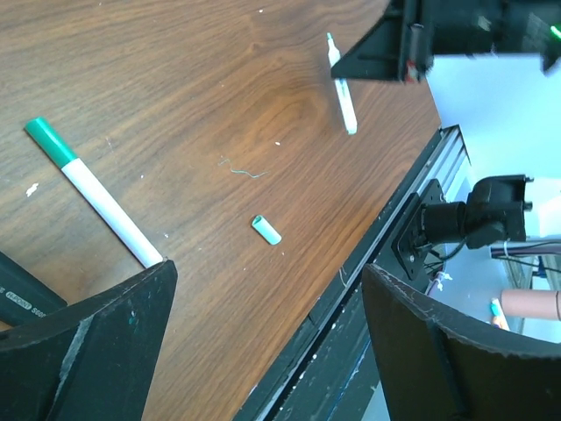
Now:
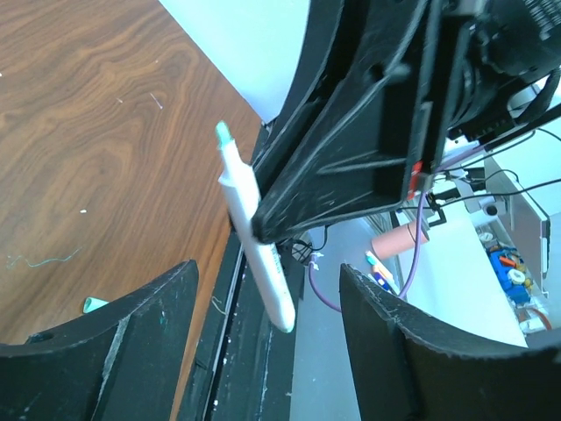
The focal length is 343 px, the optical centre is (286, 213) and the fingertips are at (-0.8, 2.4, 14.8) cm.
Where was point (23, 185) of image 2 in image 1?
[247, 104]
